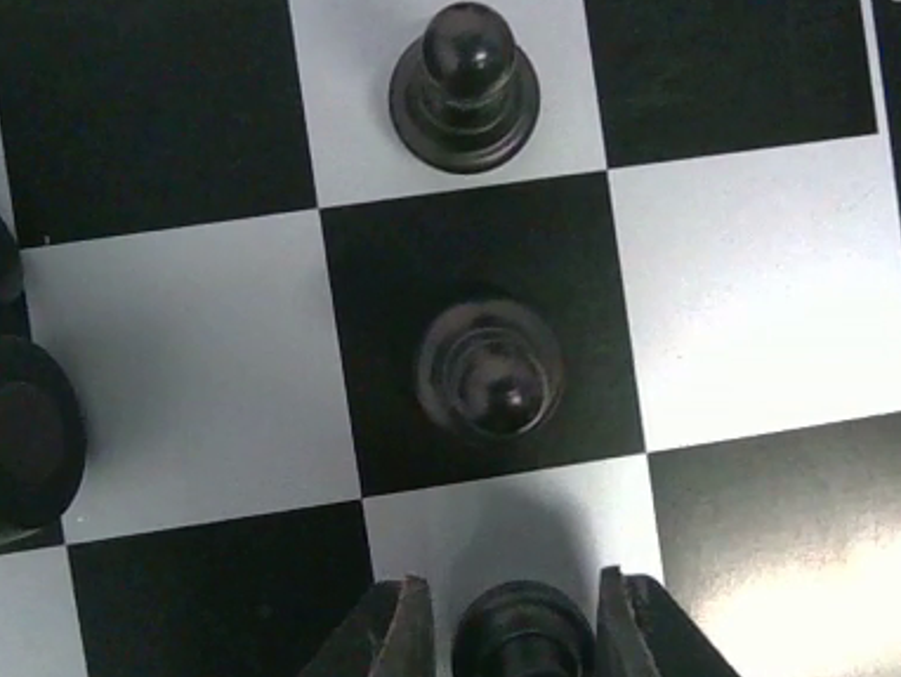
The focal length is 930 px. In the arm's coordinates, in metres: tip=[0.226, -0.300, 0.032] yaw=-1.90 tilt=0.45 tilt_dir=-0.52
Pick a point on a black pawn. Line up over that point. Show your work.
Black pawn: pixel (527, 642)
Spot straight below the gripper: (517, 632)
Gap right in the image ≈ 0.000 m
Gap up in the image ≈ 0.000 m
Image right, in the arm's axes = (cos(yaw), sin(yaw)) = (cos(-1.90), sin(-1.90)) = (-0.323, -0.946)
Image up, in the arm's axes = (-sin(yaw), cos(yaw)) = (0.946, -0.323)
Move = gap right × image right + gap up × image up = 0.000 × (-0.323, -0.946) + 0.000 × (0.946, -0.323) = (0.000, 0.000) m
New position = tip + move = (0.226, -0.300) + (0.000, 0.000) = (0.226, -0.300) m
Distance to move = √(0.000² + 0.000²) = 0.000 m
Already lined up (within 0.02 m)? 0.000 < 0.02, so yes
